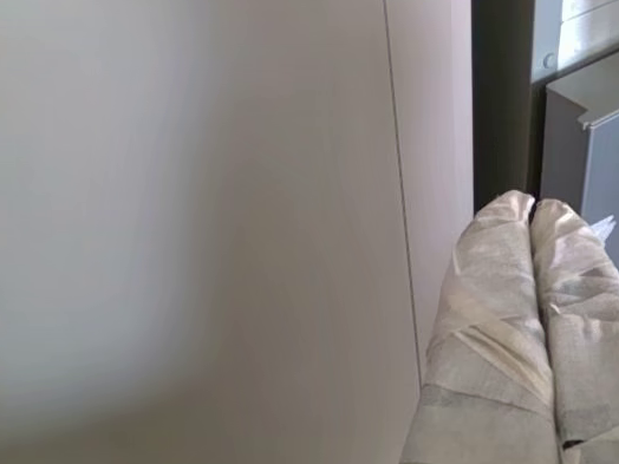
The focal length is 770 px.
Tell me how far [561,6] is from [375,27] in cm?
14.6

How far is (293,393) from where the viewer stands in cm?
62.5

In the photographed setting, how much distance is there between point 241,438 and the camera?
2.036 feet

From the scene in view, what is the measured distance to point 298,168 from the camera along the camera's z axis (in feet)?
1.641

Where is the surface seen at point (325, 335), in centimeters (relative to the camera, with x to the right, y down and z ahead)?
(1.4, 8.1, 60.7)

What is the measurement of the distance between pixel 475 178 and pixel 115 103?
31.9 centimetres

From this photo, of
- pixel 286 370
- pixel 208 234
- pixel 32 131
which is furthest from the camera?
pixel 286 370

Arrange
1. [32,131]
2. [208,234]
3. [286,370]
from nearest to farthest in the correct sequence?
[32,131] < [208,234] < [286,370]

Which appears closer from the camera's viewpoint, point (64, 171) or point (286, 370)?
point (64, 171)

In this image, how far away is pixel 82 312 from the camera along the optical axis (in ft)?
1.568

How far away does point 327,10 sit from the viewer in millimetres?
447

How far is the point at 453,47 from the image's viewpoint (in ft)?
1.683

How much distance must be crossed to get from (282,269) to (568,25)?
0.266 metres

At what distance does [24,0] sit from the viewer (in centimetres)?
36.9

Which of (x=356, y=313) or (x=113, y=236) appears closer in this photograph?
(x=113, y=236)

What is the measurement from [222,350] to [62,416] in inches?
4.21

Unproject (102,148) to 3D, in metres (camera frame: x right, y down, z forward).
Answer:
(-0.103, -0.043, 0.426)

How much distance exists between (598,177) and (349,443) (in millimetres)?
340

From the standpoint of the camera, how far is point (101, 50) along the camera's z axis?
1.304 ft

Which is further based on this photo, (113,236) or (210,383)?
(210,383)

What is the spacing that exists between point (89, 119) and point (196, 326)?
6.65 inches

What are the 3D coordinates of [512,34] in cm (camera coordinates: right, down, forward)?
(14.1, -13.8, 52.7)

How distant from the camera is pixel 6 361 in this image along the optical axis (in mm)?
472
